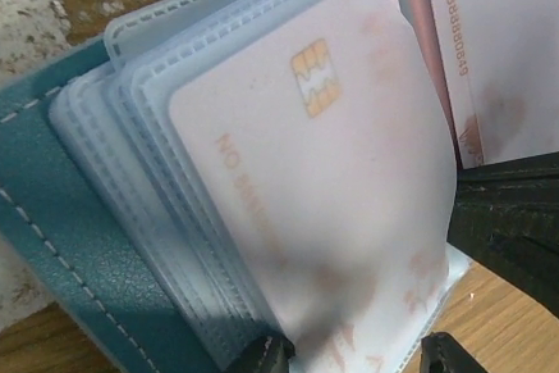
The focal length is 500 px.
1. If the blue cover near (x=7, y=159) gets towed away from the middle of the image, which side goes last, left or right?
Right
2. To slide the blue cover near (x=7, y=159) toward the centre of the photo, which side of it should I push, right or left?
Left
